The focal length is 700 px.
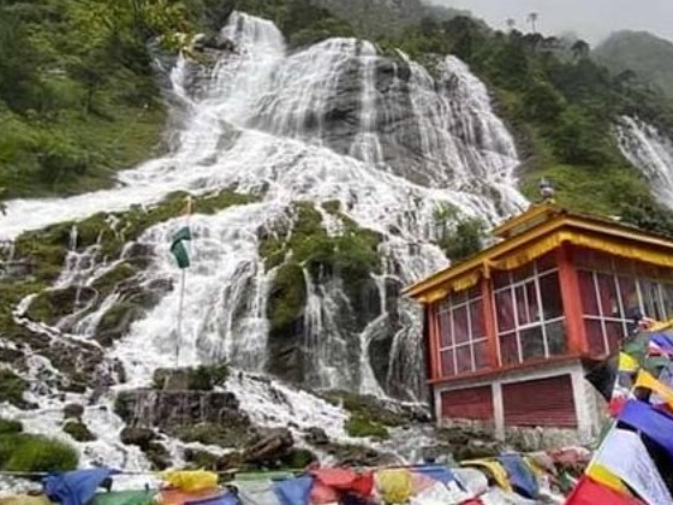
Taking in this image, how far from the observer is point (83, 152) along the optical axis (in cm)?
2613

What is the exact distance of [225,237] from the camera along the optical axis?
2008 centimetres

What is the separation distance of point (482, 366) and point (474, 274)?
1683 mm

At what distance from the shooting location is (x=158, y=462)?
394 inches

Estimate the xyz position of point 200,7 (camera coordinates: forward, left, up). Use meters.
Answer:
(39.95, 7.66, 13.78)

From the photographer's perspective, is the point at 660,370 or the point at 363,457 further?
the point at 363,457

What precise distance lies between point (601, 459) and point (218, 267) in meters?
15.7

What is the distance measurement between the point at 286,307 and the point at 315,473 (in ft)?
39.1

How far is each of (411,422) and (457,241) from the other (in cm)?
853

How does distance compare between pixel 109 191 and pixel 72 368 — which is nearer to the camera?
pixel 72 368

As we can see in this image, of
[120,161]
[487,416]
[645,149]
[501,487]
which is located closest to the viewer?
[501,487]

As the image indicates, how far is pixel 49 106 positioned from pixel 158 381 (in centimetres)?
2035

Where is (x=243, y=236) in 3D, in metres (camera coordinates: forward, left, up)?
(20.32, 2.67, 0.47)

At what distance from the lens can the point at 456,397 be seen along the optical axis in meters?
13.5

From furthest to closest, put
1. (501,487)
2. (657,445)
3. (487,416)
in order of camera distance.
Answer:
(487,416)
(501,487)
(657,445)

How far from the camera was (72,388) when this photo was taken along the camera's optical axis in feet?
41.0

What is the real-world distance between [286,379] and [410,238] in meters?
7.97

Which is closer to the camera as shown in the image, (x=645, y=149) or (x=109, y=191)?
(x=109, y=191)

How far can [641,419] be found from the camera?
3.94 metres

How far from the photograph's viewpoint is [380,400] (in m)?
15.6

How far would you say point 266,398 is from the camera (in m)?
13.7

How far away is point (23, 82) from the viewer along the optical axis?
1097 inches

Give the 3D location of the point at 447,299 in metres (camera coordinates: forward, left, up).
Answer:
(14.03, -2.24, -0.96)
